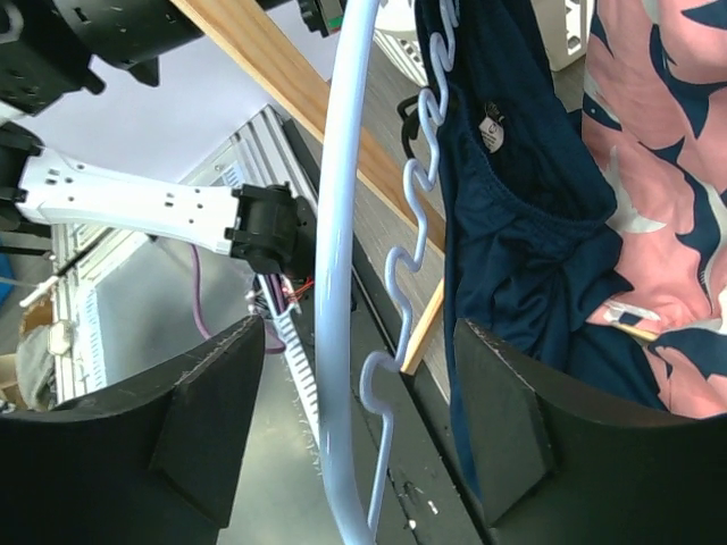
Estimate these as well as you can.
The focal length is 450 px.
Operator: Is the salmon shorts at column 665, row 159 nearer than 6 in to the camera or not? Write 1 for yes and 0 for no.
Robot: 0
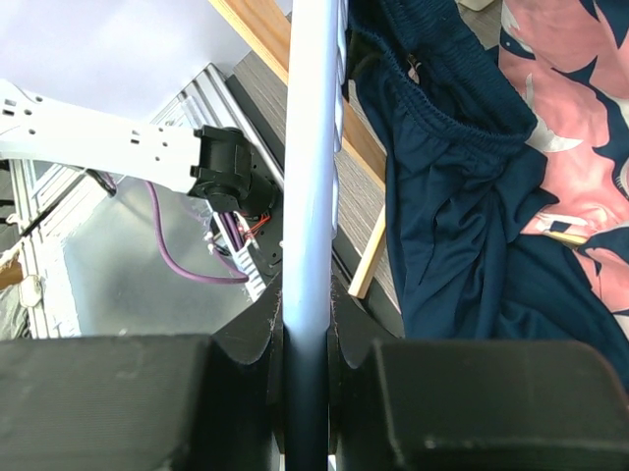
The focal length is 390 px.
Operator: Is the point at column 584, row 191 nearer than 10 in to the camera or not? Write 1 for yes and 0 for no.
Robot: 0
